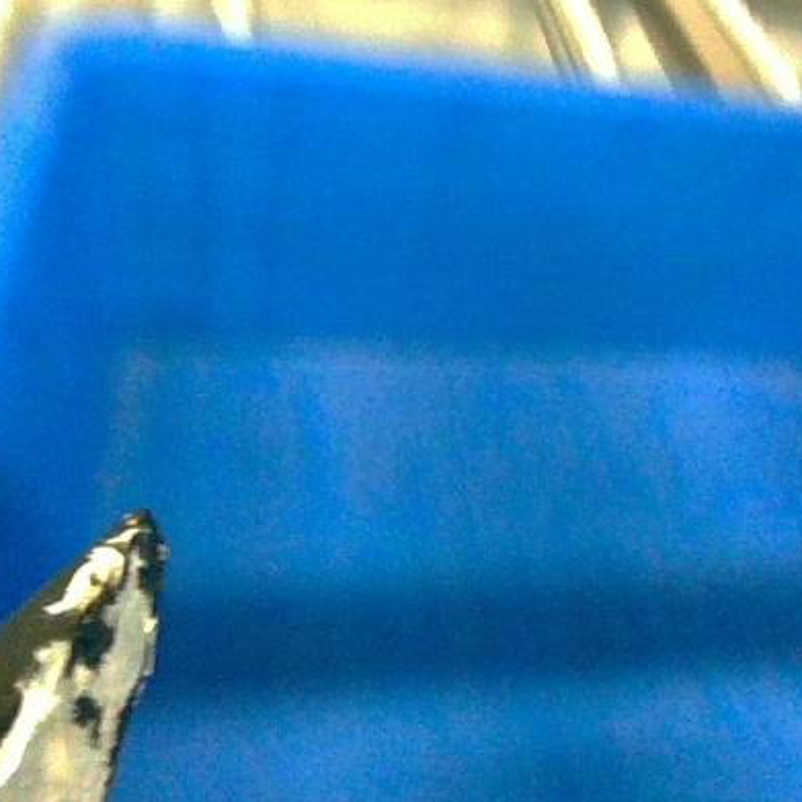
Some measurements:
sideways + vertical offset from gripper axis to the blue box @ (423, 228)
left 0.004 m and down 0.063 m
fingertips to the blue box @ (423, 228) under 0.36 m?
yep
